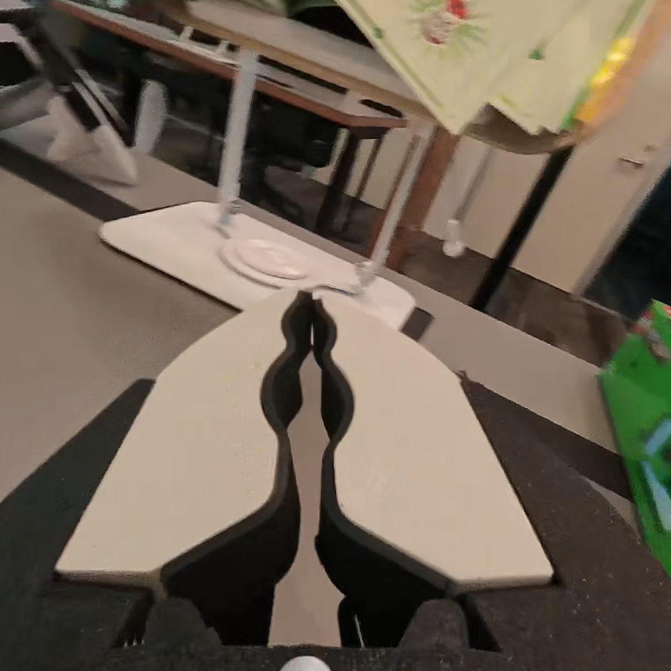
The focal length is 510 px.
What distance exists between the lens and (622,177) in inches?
129.90

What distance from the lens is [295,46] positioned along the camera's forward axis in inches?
12.42

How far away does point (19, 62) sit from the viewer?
1.350 ft

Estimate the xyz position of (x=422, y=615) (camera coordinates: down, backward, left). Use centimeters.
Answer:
(3.2, -5.9, -1.0)

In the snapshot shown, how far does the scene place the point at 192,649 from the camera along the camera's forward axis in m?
0.054

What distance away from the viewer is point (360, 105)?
204.0cm

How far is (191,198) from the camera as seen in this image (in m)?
0.493

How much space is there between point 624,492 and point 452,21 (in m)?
0.278

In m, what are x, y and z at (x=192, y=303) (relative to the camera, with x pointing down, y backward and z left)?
(-0.021, -0.325, 0.093)

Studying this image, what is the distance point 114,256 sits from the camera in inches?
13.55

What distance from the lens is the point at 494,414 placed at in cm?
8.9

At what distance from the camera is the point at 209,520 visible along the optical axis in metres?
0.069

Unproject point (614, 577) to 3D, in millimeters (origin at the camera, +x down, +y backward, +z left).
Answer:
(30, -65, -34)
